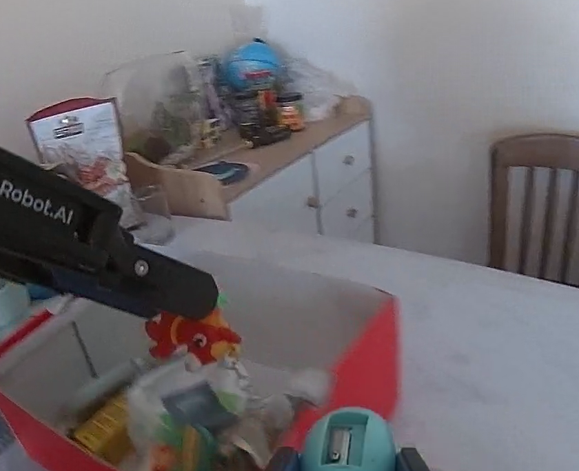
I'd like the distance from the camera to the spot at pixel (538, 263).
112.9cm
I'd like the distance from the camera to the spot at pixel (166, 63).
103.0cm
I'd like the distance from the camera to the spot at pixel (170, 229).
77.9cm
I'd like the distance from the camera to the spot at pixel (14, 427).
37.5cm
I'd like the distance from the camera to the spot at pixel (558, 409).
37.2cm
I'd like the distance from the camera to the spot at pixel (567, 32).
95.2cm
